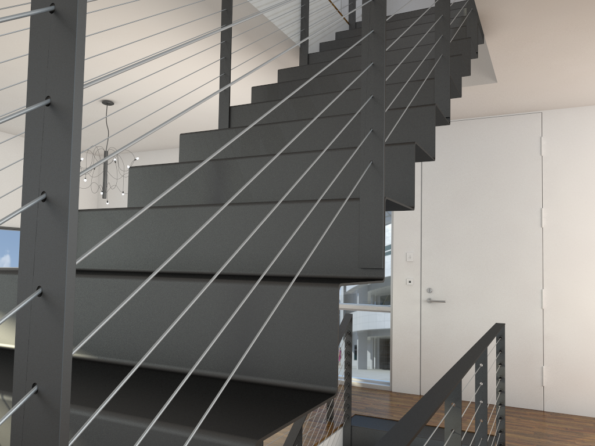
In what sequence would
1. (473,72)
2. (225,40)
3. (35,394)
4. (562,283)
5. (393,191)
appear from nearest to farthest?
(35,394), (393,191), (225,40), (473,72), (562,283)

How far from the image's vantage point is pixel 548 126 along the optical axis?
3.81 m

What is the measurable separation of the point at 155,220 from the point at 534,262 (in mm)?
3286

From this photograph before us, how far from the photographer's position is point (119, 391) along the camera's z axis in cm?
77

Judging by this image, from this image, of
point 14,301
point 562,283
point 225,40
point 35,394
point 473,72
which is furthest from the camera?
point 562,283

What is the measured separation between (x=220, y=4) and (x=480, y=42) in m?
1.30

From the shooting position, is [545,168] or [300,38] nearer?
[300,38]

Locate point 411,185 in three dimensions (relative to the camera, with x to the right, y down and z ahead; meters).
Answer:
(0.28, -0.12, 1.25)

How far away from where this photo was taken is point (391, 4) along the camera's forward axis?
173 inches

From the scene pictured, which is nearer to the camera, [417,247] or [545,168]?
[545,168]

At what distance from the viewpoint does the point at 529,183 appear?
384cm

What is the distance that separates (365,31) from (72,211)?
86 cm

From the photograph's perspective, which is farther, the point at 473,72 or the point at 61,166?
the point at 473,72

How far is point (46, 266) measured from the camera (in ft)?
1.17

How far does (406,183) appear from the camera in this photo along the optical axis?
4.11 ft

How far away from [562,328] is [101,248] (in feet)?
11.2

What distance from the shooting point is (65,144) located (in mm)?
355

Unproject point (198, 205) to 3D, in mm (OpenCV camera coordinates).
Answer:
(-235, -74, 1222)

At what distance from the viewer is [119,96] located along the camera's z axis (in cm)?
367

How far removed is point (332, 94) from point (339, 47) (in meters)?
1.22

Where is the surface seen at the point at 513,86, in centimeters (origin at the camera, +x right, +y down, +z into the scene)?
(140, -97, 334)

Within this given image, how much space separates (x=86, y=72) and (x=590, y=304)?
3718mm

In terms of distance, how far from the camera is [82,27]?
0.36 metres
